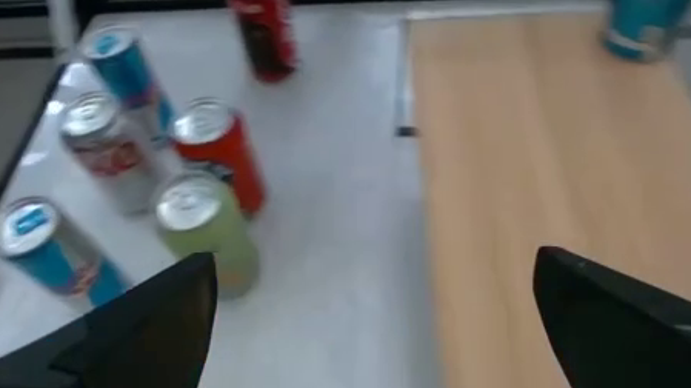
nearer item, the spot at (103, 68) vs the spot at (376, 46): the spot at (103, 68)
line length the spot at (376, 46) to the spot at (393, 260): 0.31 m
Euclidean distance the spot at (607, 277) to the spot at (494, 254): 0.23 m
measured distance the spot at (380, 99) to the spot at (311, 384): 0.33 m
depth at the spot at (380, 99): 0.60 m
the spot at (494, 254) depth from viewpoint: 0.31 m
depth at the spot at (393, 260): 0.48 m
